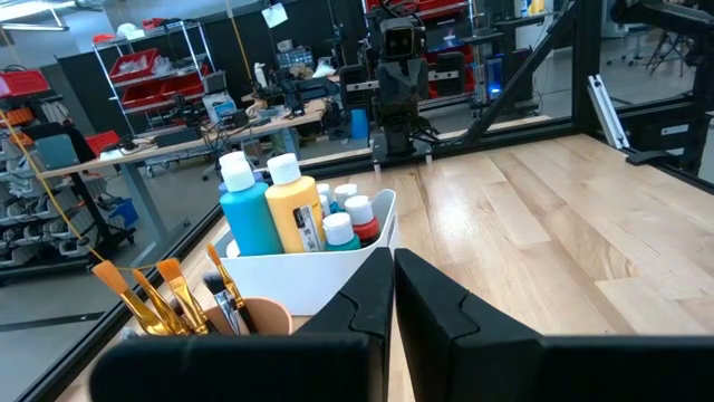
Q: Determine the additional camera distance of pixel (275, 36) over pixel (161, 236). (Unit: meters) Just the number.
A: 1.68
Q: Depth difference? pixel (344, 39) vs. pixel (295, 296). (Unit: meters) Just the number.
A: 4.08
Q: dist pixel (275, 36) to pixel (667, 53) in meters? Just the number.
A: 4.80
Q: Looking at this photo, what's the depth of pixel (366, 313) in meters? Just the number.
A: 0.07
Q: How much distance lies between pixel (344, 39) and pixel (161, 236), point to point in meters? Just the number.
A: 3.13
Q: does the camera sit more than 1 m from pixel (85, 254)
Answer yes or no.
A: yes
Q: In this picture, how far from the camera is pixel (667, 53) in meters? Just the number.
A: 4.34
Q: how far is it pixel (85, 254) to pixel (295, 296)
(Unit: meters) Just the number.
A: 2.87
